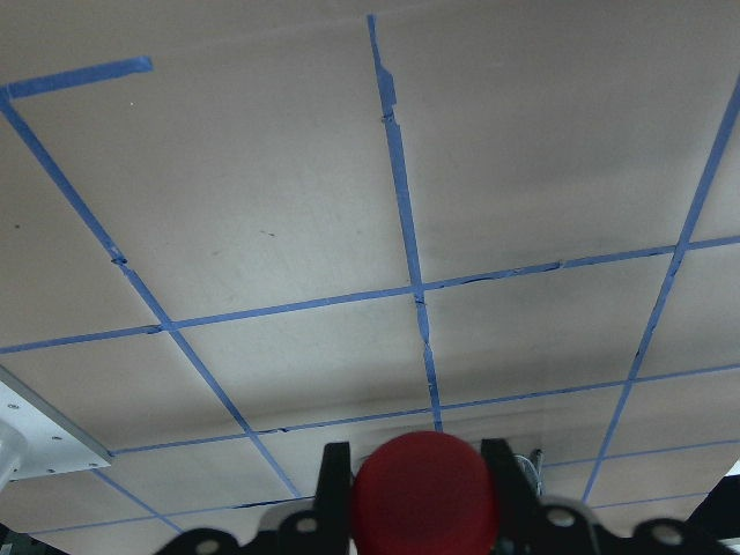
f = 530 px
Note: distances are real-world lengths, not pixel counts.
[INFO] spatial distance the spot at pixel x=406, y=345 to the spot at pixel x=272, y=438: 258 mm
[INFO] spatial distance the spot at pixel x=516, y=503 to the spot at pixel x=646, y=200: 377 mm
[INFO] spatial distance the spot at pixel x=154, y=75 to the spot at pixel x=711, y=93: 364 mm
[INFO] the spot at pixel x=711, y=93 camera distance: 359 mm
[INFO] the spot at pixel x=516, y=503 depth (from camera): 121 mm
[INFO] less depth (the spot at pixel x=154, y=75 vs the spot at pixel x=406, y=345): the spot at pixel x=154, y=75
